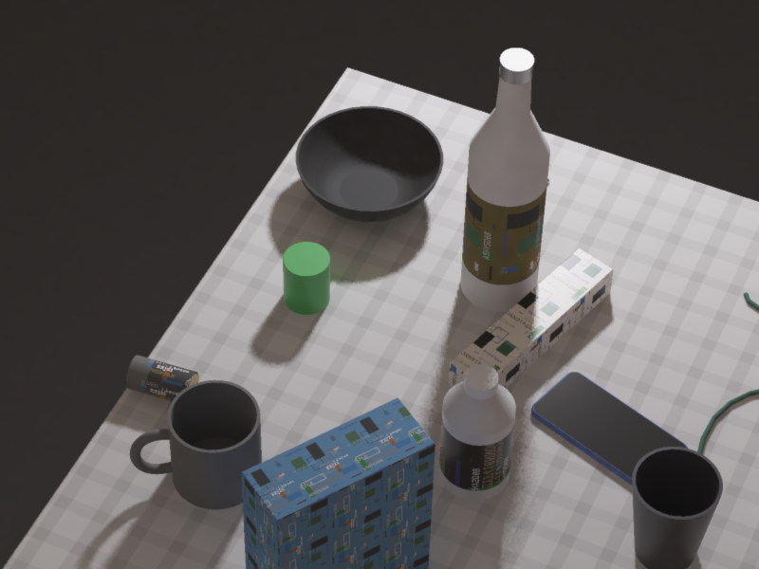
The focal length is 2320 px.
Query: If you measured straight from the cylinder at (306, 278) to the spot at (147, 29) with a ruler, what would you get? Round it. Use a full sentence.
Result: The Euclidean distance from the cylinder at (306, 278) to the spot at (147, 29) measures 1.8 meters.
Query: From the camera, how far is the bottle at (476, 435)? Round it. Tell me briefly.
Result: The depth of the bottle at (476, 435) is 2.0 meters.
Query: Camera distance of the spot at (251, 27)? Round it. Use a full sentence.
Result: Seen from the camera, the spot at (251, 27) lies at a depth of 3.9 meters.
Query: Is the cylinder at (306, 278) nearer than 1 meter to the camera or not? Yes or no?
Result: no
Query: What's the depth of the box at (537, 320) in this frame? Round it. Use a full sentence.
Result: Seen from the camera, the box at (537, 320) lies at a depth of 2.2 meters.
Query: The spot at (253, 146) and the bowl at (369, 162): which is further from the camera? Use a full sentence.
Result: Of the two, the spot at (253, 146) and the bowl at (369, 162), the farther is the spot at (253, 146).
